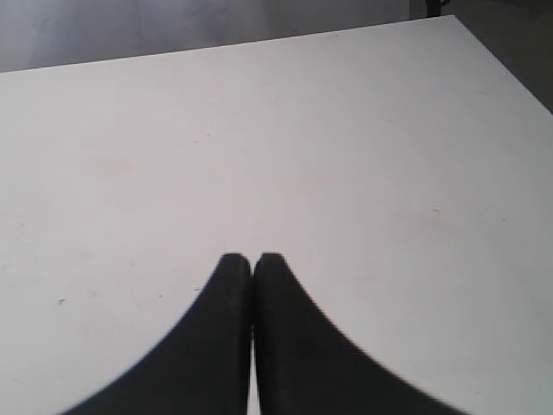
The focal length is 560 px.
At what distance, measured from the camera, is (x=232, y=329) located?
0.280ft

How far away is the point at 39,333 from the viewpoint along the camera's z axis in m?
0.34

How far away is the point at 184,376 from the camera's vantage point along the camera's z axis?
0.07 meters

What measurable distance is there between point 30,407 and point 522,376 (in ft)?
0.84

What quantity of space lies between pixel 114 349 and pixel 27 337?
0.06m

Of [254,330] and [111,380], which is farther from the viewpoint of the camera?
[111,380]

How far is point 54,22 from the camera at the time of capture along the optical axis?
765 mm

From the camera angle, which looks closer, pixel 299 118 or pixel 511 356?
pixel 511 356

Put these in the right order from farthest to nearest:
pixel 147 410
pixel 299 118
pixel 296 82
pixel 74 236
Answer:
pixel 296 82 → pixel 299 118 → pixel 74 236 → pixel 147 410

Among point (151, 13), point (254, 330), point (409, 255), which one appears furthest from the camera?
point (151, 13)

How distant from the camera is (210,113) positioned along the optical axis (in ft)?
1.74

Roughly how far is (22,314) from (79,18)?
541 mm

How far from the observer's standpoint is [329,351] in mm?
79

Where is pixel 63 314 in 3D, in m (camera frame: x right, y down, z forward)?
(-0.133, 0.067, 0.351)

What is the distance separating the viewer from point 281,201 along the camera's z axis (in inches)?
16.58

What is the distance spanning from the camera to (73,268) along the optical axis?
1.254 ft

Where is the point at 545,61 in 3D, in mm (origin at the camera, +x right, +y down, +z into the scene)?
(944, -517, 2030)

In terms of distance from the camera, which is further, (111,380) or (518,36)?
(518,36)

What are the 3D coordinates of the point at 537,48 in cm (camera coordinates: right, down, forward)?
(95.2, -58.3, 210.4)

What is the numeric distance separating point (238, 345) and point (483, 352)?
26.3 cm

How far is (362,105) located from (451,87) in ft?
0.28

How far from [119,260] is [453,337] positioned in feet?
0.71

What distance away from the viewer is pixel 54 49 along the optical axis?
0.79 metres
